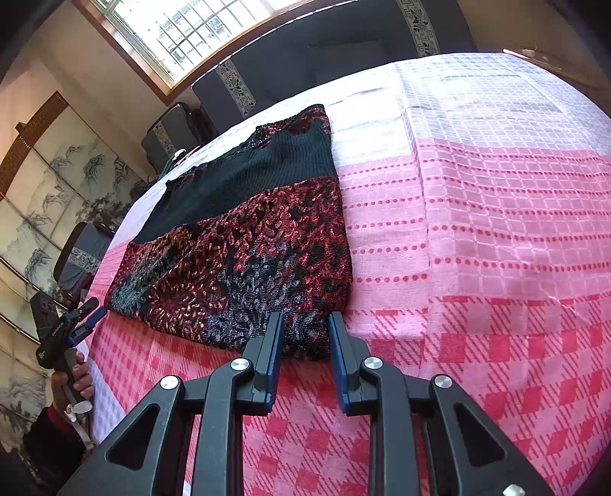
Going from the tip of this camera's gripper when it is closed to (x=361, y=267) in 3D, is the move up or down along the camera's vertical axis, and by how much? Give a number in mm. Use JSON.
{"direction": "up", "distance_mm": 32}

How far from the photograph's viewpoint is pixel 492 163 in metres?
0.12

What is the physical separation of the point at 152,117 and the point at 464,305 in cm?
213.6

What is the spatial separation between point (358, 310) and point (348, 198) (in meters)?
0.09

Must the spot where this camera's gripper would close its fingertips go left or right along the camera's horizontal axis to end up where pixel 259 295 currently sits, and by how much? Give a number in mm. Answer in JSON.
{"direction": "left", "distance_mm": 30}

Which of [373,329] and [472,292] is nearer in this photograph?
[472,292]

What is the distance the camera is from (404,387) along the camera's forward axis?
6.2 cm

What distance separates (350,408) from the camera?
0.06 metres

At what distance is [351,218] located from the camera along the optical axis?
0.532ft

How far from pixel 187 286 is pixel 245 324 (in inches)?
3.81

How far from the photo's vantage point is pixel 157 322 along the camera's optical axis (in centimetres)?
19.5

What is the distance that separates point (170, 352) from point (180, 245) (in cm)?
12.2

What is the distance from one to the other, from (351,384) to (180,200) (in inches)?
14.24

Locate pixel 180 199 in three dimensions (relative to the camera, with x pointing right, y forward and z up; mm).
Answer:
(-196, 329, 95)

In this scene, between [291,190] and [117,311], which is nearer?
[291,190]

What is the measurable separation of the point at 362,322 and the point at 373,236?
56mm

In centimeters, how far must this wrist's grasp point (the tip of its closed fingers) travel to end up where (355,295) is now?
3.2

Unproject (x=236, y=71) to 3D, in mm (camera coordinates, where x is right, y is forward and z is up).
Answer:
(-367, 943, 1032)

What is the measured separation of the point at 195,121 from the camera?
49.88 inches

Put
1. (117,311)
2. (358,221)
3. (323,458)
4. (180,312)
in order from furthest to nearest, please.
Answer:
(117,311)
(180,312)
(358,221)
(323,458)

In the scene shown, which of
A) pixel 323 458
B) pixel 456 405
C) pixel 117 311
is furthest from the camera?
pixel 117 311

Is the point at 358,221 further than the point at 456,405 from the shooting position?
Yes

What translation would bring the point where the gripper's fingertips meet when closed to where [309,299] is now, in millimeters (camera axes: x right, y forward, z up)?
(2, 1, 14)

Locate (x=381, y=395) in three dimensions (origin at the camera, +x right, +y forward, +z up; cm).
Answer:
(2.4, 6.1, -4.2)

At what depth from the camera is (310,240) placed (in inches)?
6.08

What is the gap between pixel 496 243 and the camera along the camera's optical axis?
0.321 feet

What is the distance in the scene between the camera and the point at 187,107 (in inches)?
48.82
